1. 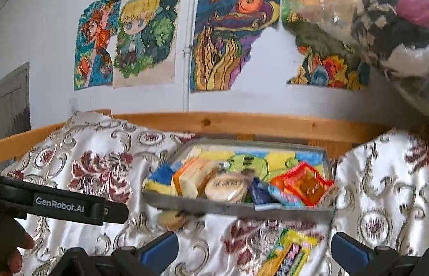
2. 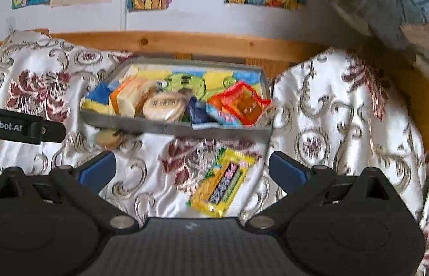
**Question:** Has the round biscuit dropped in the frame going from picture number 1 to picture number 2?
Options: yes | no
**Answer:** no

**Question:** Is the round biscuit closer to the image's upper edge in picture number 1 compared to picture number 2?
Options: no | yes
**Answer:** no

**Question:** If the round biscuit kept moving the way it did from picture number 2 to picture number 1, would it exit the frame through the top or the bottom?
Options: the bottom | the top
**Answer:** the bottom

